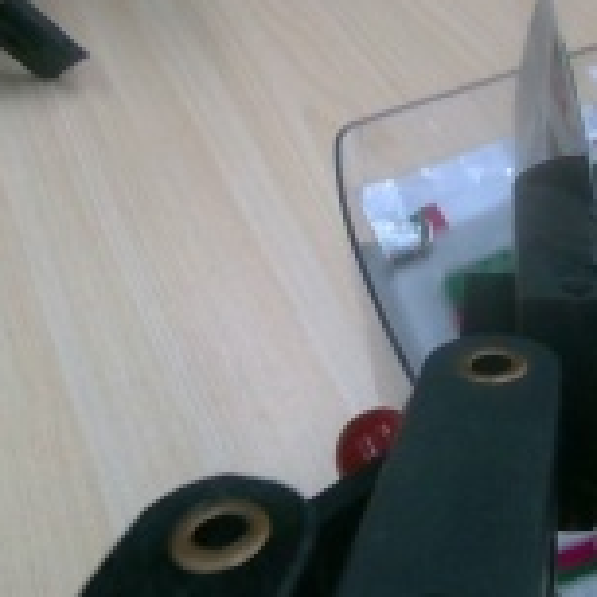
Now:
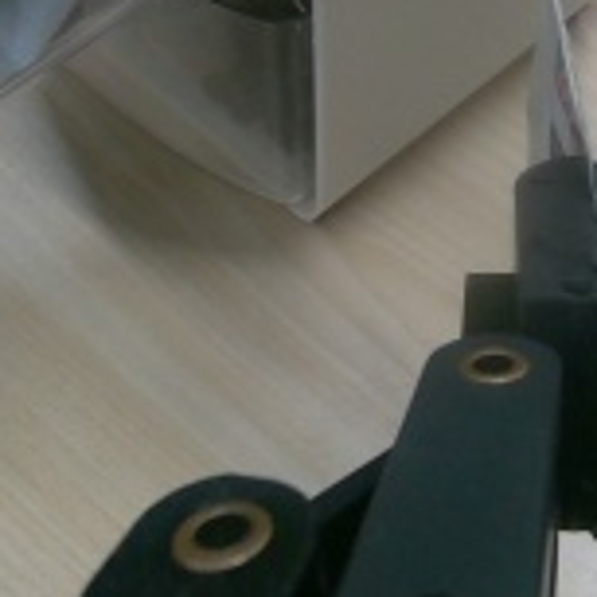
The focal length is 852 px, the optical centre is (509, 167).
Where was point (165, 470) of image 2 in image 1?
out of view
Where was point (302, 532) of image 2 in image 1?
on the gripper
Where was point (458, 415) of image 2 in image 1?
on the gripper
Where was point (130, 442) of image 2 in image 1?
out of view
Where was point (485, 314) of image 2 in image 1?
on the gripper
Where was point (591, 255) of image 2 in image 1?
on the gripper
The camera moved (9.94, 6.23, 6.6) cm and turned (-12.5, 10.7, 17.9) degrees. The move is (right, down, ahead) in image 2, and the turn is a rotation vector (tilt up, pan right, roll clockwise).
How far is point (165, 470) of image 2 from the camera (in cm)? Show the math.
Match in image 1: out of view, so can't triangulate
Depth by eye ≈ 18.2 cm
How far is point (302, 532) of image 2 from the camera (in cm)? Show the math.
Match in image 1: it moves with the camera, so can't triangulate
Depth by eye ≈ 5.5 cm
